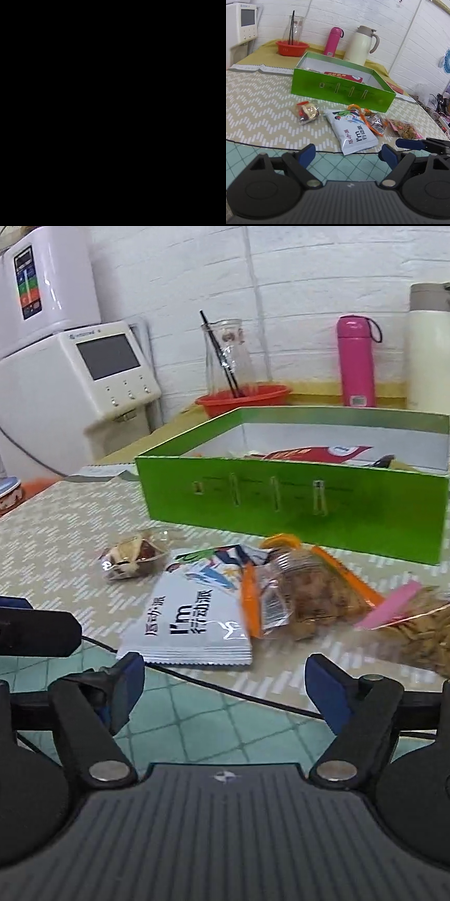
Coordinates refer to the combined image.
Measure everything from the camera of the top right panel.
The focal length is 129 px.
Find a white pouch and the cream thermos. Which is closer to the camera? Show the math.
White pouch: at (353, 131), depth: about 23.2 cm
Cream thermos: at (361, 46), depth: about 63.2 cm
Comparison: 23.2 < 63.2
Closer: white pouch
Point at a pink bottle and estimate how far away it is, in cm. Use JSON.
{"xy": [333, 41], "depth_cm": 61.5}
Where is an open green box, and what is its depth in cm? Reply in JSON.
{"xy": [341, 89], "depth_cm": 30.8}
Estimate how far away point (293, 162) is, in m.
0.078
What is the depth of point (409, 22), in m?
0.670
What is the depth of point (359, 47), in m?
0.634
